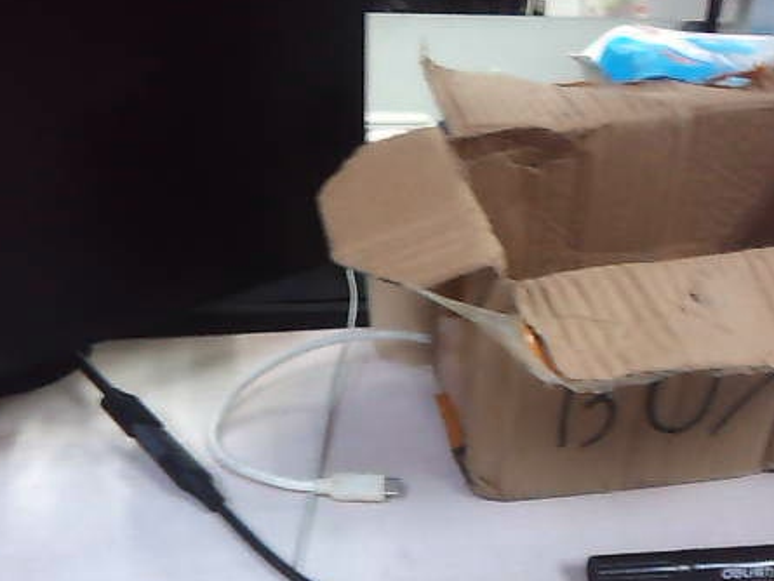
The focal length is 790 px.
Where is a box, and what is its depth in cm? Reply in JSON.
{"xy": [677, 275], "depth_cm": 26.9}
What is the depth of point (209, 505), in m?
0.349
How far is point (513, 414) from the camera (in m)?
0.324
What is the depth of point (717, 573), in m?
0.314
